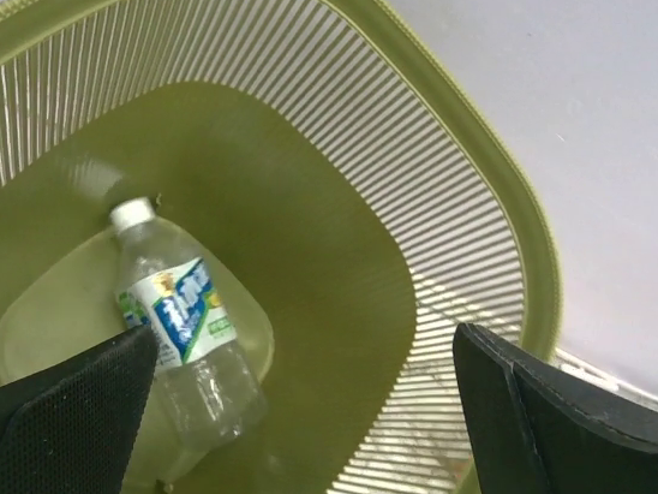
Suppose the bottle at [205, 388] were carried across to the other side of the gripper. Would the gripper then be to the right of it, as the camera sees it?
Answer:
no
Hooking the bottle at [205, 388] and towing it leftward across the picture would take it which way, away from the centre or toward the centre?
Answer:
away from the centre
